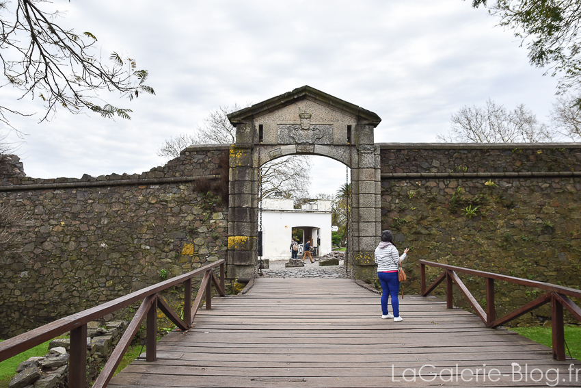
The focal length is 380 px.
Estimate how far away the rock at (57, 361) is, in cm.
505.5
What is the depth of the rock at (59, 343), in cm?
590.2
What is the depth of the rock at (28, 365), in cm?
490.6
